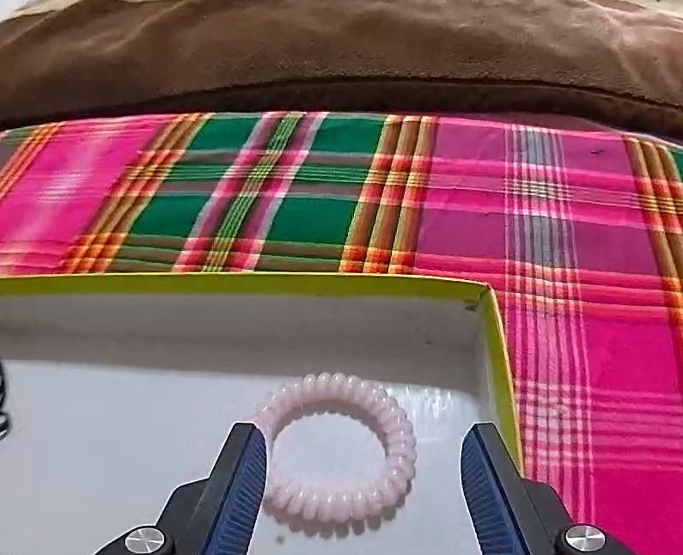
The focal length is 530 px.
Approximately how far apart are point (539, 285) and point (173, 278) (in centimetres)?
14.4

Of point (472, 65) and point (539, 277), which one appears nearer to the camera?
point (539, 277)

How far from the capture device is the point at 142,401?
0.184 metres

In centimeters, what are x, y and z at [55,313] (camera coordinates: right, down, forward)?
(-11.9, 1.3, 19.8)

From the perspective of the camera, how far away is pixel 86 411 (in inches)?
7.16

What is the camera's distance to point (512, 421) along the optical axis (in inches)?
5.37

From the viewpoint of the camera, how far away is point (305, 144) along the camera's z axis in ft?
0.956

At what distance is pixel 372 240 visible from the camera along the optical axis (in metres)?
0.233

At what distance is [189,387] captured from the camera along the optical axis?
18.6 cm

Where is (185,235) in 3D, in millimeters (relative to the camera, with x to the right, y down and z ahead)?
(-75, -21, 248)

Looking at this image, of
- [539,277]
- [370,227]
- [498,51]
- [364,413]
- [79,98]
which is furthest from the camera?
[79,98]

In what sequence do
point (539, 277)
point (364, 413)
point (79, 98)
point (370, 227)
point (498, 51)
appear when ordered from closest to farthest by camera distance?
1. point (364, 413)
2. point (539, 277)
3. point (370, 227)
4. point (498, 51)
5. point (79, 98)

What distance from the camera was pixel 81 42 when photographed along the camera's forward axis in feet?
2.079

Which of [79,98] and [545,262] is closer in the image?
[545,262]

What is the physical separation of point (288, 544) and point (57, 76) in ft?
2.277

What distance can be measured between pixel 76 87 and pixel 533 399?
2.203ft

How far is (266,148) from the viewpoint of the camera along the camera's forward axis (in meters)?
0.293

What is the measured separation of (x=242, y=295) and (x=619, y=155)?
22.2cm

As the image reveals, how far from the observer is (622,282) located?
0.669 feet

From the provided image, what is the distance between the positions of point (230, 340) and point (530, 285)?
121mm

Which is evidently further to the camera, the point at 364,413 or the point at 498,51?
the point at 498,51

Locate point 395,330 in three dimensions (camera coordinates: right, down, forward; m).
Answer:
(0.018, 0.018, 0.180)

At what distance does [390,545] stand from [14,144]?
385 mm
